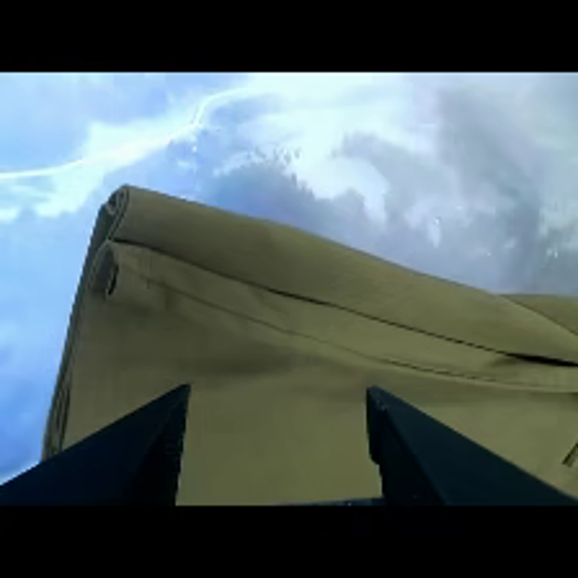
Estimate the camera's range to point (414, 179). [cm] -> That's 44cm.
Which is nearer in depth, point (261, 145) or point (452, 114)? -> Point (261, 145) is nearer the lens.
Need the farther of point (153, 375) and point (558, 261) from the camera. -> Point (558, 261) sits farther back.
